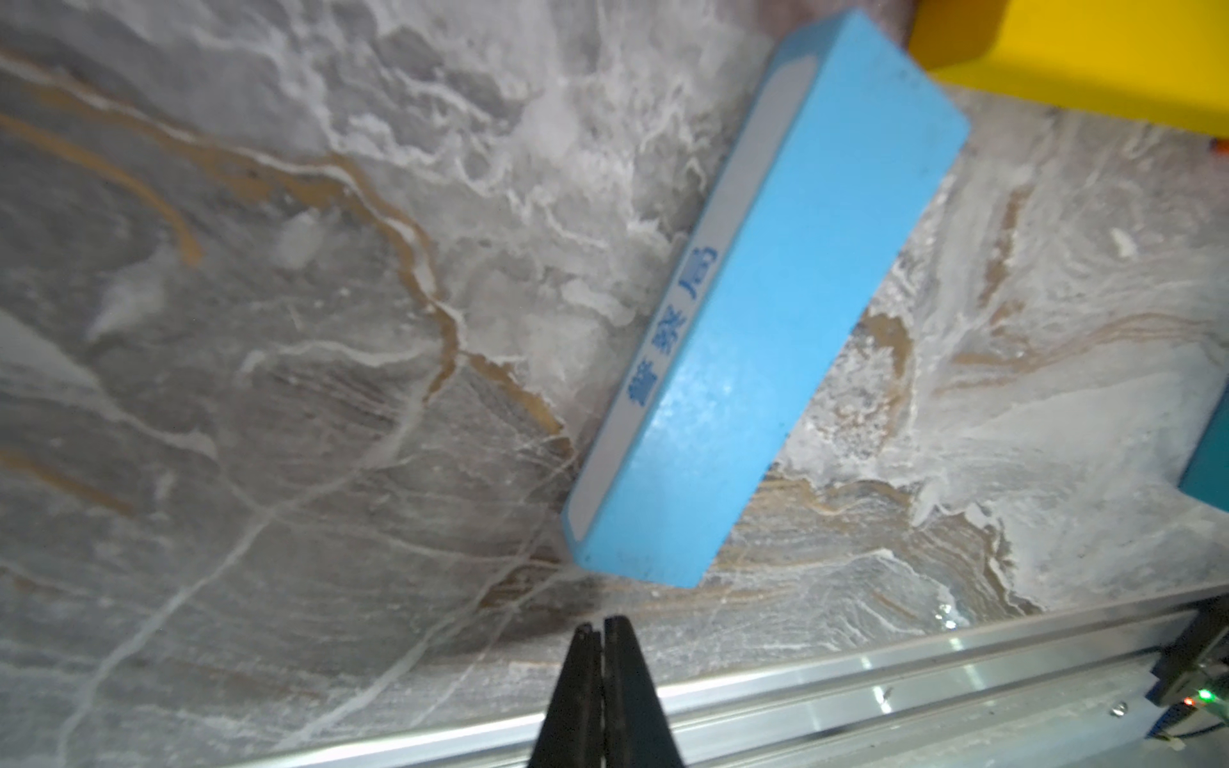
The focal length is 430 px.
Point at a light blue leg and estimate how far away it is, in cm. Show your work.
Position in the image: (765, 319)
Edges: (677, 265), (835, 358)
Size in pixels = √((835 - 677)² + (358 - 265)²) = 183 px
Actual size ≈ 3.1 cm
Depth = focal length · actual size / size in pixels = 430 · 3.1 / 183 = 7.3 cm
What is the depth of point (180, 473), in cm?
6.6
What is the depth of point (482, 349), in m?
0.071
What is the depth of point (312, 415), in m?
0.068
